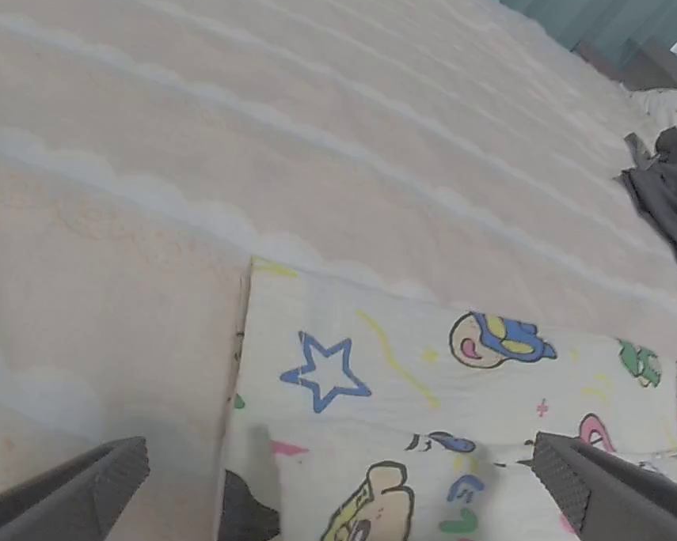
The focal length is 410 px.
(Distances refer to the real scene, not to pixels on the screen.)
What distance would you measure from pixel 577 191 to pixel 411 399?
1.014ft

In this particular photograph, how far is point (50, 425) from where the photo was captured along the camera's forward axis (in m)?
0.088

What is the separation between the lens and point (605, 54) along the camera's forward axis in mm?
1453

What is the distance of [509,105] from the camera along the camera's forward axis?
0.393m

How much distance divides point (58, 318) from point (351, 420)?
9.0cm

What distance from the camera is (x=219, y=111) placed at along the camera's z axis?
0.600 feet

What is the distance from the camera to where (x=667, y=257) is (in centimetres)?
37.2

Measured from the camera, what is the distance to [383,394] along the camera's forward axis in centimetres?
13.1

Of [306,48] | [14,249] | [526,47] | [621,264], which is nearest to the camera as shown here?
[14,249]

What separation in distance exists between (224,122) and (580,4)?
1.699 metres

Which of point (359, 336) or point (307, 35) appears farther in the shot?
point (307, 35)

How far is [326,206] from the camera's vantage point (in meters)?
0.179

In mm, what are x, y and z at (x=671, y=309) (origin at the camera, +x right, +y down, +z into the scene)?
(294, 39, 302)

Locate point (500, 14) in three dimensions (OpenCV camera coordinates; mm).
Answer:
(363, -567, 779)

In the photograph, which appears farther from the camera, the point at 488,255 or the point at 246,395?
the point at 488,255

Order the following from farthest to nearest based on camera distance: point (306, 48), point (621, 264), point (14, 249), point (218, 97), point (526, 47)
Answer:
point (526, 47), point (621, 264), point (306, 48), point (218, 97), point (14, 249)

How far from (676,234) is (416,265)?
0.409 meters

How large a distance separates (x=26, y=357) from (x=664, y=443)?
293mm

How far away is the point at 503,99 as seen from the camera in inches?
15.68

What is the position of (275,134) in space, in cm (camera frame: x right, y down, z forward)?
(-3.1, -6.6, 19.2)

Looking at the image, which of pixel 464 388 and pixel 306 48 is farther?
pixel 306 48

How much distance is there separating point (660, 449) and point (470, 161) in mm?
215

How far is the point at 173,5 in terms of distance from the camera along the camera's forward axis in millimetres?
223
